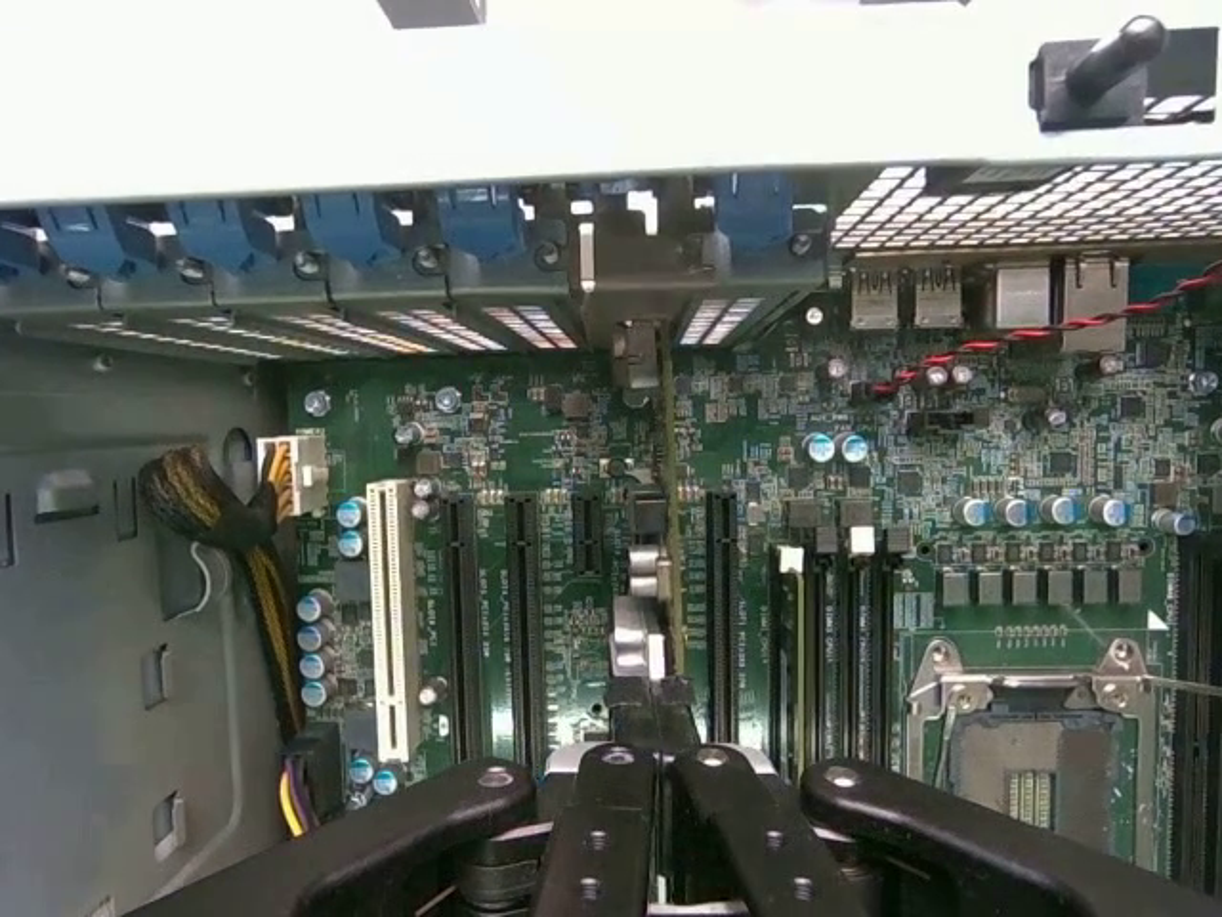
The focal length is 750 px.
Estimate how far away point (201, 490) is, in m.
0.173
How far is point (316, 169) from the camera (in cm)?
8.3
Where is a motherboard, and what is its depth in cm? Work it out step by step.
Pixel: (919, 577)
Edges: (298, 564), (1180, 583)
Span in pixels = √((1180 − 298)² + (583 − 564)²) = 882 px
True span ≈ 27.6 cm
Distance = focal length × true span / span in pixels = 750 × 27.6 / 882 = 23.5 cm
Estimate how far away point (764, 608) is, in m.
0.235
